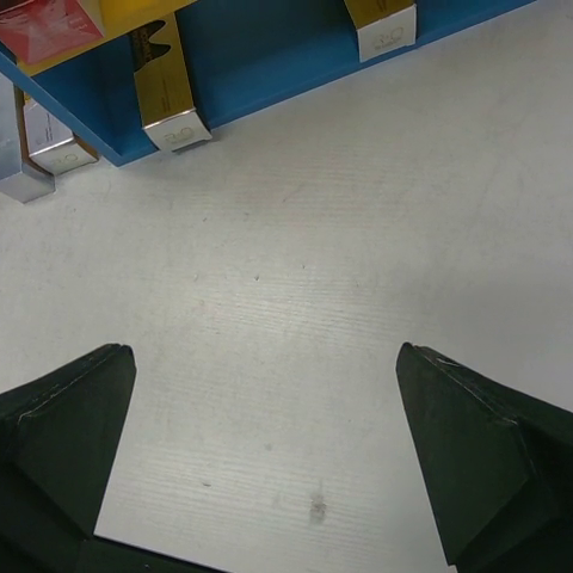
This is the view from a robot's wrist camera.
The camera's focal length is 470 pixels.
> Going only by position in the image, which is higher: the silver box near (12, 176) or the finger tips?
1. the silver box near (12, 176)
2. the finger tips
1.
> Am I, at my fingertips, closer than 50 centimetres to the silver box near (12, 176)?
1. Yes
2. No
1.
